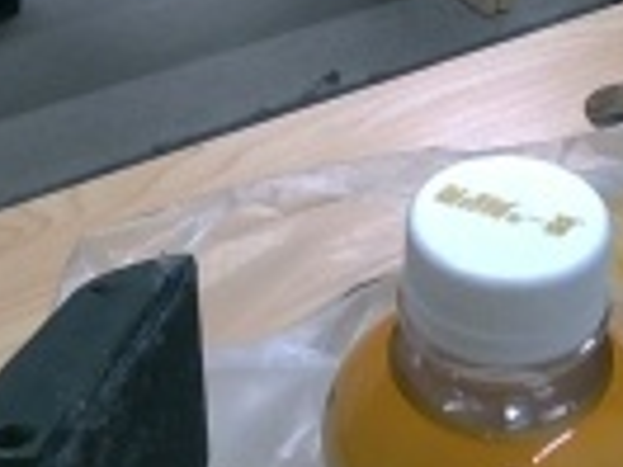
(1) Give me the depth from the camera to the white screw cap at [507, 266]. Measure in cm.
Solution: 13.8 cm
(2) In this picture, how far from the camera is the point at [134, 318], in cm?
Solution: 8.8 cm
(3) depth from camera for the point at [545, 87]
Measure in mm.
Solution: 479 mm
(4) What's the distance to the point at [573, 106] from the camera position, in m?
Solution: 0.466 m
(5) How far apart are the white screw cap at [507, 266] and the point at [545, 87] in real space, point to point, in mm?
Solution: 359 mm
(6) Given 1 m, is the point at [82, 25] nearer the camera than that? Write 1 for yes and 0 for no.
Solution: 0
